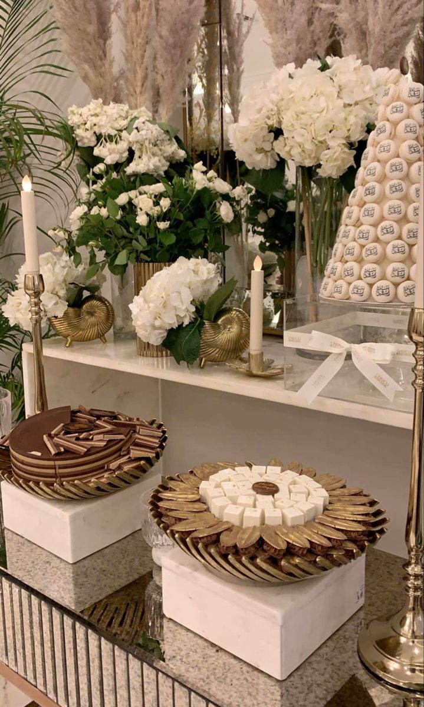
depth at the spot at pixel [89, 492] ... 1.71 m
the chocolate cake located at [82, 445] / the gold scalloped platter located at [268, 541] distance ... 0.47 m
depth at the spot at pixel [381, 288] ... 1.57 m
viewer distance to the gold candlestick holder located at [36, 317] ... 1.97 m
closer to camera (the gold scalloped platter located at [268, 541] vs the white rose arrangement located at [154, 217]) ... The gold scalloped platter
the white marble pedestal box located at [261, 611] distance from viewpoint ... 1.41 m
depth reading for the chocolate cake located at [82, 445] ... 1.73 m
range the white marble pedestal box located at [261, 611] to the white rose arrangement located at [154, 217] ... 0.85 m
